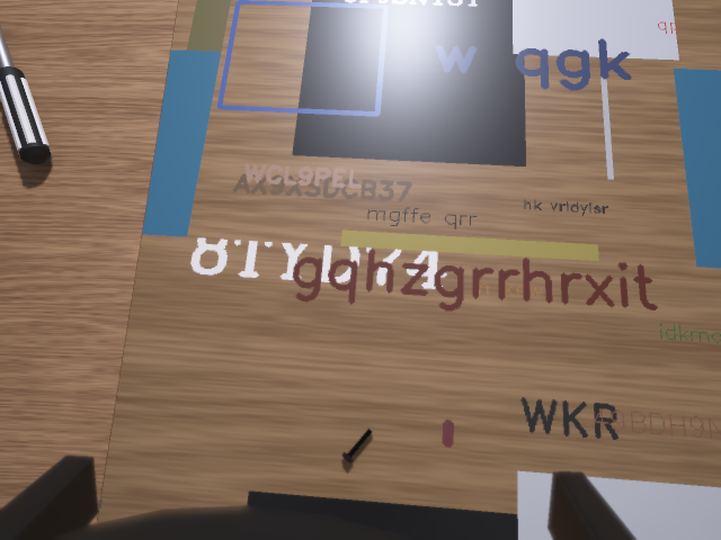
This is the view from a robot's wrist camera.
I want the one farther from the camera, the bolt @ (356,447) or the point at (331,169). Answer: The point at (331,169) is the farther one.
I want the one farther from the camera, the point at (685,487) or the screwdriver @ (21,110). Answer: The screwdriver @ (21,110) is the farther one.
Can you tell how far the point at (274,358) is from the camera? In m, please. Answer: 0.256m from the camera.
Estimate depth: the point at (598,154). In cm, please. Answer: 28.2cm or so.
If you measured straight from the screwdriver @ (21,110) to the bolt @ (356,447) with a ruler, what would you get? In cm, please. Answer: roughly 24.8cm
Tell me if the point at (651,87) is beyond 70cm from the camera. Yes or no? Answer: No.
